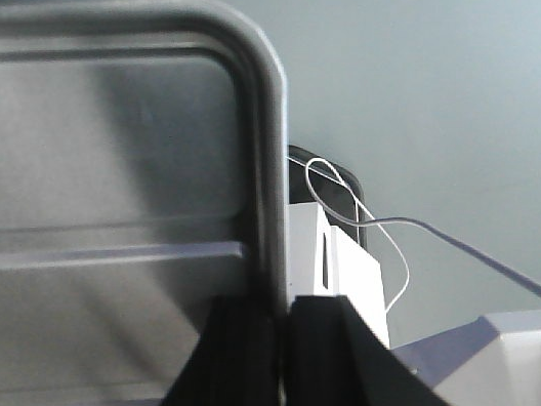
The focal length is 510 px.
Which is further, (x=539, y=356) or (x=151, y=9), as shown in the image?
(x=539, y=356)

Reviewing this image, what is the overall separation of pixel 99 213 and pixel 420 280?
50.67 inches

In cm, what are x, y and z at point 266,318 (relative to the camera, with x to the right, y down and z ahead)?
(-0.1, 2.5, 11.1)

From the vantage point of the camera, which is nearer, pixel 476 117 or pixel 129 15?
pixel 129 15

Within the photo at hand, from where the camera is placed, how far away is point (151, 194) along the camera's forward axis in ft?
0.403

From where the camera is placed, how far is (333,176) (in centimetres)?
111.1

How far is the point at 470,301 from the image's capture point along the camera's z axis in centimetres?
131.6

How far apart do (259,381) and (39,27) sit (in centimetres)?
8.0

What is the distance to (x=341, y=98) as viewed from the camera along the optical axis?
3.125 feet

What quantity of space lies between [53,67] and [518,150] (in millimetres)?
968

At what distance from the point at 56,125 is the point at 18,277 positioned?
0.044 m

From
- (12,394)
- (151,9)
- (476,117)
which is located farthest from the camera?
(476,117)

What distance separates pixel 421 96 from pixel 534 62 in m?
0.207

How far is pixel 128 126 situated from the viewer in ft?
0.376

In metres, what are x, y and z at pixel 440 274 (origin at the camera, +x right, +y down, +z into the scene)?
(0.430, 0.181, 1.289)

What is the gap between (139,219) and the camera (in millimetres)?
126

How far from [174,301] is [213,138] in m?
0.046

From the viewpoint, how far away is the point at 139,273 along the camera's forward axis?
0.131 metres

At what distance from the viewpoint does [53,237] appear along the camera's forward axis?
0.418ft

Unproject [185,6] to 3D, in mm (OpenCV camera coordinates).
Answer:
(-16, -38, 98)

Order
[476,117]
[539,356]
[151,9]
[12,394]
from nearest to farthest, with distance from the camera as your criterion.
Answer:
[151,9]
[12,394]
[539,356]
[476,117]

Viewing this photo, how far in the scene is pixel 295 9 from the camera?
0.950 metres

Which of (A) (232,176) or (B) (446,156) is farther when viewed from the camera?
(B) (446,156)
